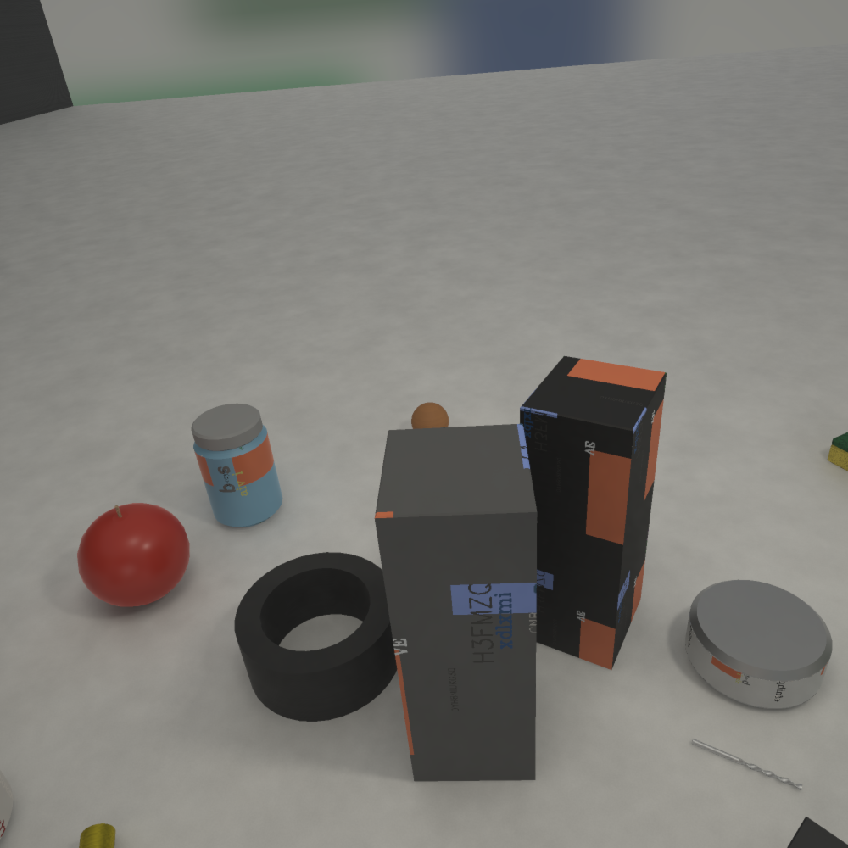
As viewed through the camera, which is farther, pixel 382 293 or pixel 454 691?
pixel 382 293

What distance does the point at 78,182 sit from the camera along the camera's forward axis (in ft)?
7.171

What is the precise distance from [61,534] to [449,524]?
19.31 inches

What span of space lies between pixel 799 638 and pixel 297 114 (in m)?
3.345

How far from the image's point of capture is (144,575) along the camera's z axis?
519mm

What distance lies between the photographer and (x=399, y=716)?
1.481ft

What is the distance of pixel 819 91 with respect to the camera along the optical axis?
8.425 feet

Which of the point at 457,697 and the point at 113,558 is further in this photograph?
the point at 113,558

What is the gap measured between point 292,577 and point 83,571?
163 mm

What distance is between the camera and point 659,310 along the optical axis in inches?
38.32

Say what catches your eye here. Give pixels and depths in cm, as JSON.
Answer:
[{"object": "box", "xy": [462, 598], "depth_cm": 33.1}, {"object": "ball", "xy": [429, 416], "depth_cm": 70.8}]

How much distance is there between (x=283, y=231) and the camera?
1490 millimetres

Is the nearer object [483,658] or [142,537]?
[483,658]

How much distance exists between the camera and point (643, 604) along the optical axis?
1.693 ft

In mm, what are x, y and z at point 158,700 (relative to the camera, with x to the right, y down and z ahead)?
(-184, 192, 477)

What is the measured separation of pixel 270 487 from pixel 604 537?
1.068ft

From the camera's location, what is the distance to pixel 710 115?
7.559 feet

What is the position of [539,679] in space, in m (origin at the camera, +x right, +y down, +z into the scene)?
(0.078, 0.173, 0.467)
